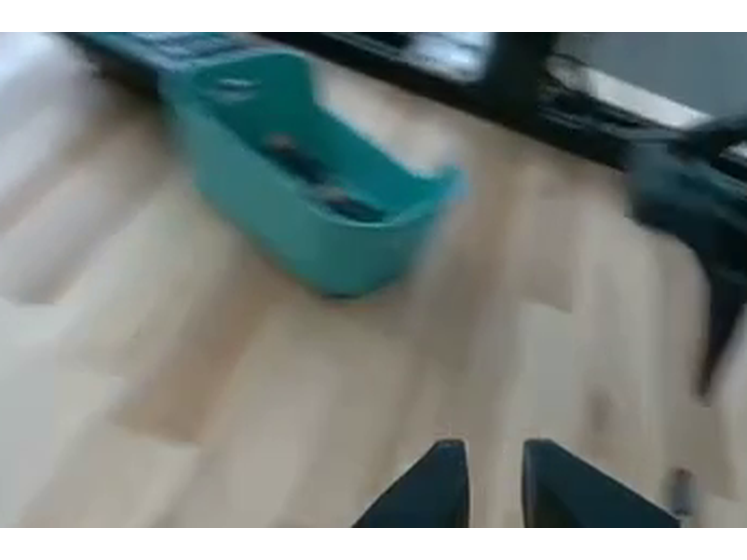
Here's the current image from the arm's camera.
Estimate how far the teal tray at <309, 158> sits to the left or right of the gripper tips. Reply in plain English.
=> Probably 9.2 centimetres to the left.
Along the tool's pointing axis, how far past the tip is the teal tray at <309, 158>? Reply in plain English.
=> 35.4 centimetres.
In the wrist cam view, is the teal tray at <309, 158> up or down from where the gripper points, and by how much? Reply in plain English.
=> That's 2.2 centimetres up, gripper frame.
